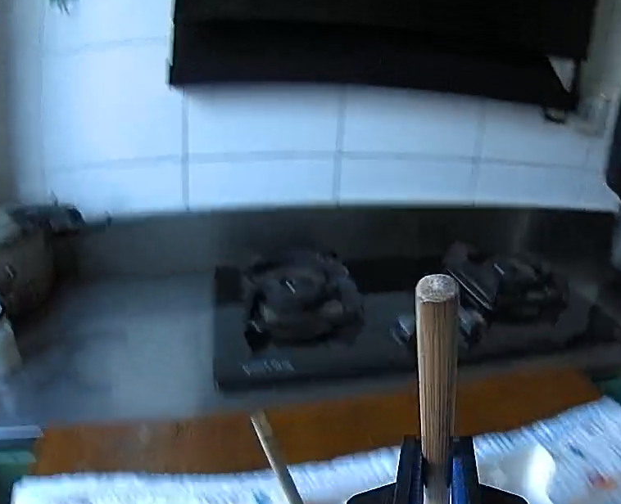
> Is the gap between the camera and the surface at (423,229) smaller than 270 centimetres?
yes
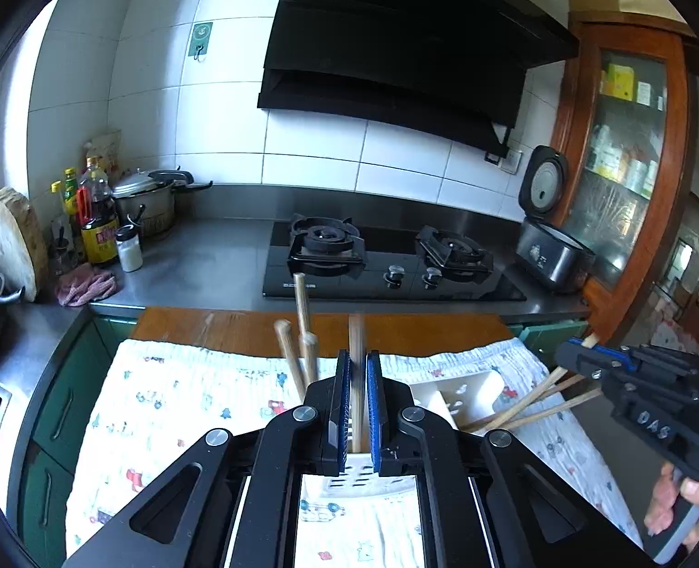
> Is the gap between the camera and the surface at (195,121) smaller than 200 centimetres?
yes
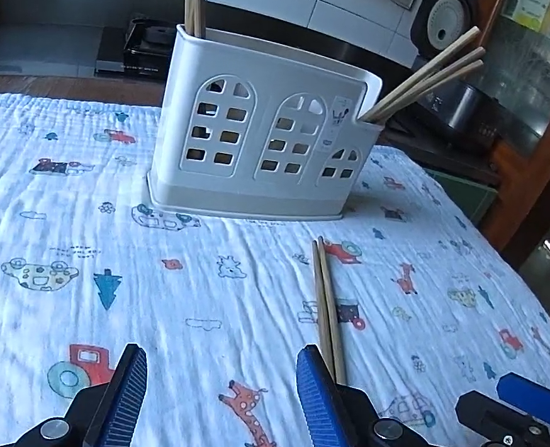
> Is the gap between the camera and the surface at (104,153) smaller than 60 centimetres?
yes
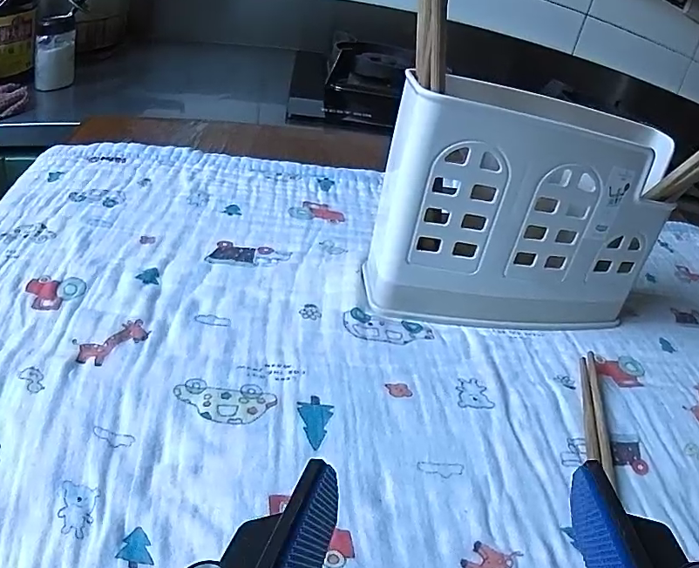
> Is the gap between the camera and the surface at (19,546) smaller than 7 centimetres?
no
